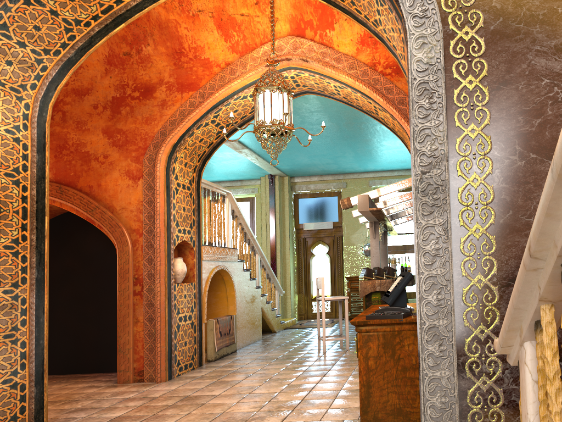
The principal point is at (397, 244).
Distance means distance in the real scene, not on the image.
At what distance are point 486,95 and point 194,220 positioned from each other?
5797mm

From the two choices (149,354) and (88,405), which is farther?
(149,354)

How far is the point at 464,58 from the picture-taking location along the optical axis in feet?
10.7

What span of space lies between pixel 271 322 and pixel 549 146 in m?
9.27

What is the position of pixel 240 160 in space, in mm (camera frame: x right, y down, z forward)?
(-4000, -2181, 12101)

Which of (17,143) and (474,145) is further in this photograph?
(17,143)

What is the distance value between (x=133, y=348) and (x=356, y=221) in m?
8.44

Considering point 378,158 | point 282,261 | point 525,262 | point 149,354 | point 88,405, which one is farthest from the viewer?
point 282,261

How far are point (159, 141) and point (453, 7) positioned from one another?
5.07 metres

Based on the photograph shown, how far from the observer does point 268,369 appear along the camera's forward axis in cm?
698

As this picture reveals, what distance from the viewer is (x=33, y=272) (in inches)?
172

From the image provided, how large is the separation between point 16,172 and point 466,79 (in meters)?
4.06

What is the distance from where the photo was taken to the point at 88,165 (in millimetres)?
6747

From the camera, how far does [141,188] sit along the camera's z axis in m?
6.69

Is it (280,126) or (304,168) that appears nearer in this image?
(280,126)

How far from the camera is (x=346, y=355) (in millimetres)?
7801

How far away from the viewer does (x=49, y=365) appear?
24.5ft

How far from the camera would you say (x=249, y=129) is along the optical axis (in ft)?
31.8

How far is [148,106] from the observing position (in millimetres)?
6738

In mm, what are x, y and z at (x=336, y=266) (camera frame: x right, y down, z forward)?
(-1764, 668, 14424)

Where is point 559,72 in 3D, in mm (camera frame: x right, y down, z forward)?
(1119, -1179, 3212)

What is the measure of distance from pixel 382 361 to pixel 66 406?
14.6ft

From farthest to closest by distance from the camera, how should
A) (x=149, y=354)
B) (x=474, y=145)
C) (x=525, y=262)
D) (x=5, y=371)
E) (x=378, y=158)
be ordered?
(x=378, y=158) → (x=149, y=354) → (x=5, y=371) → (x=474, y=145) → (x=525, y=262)
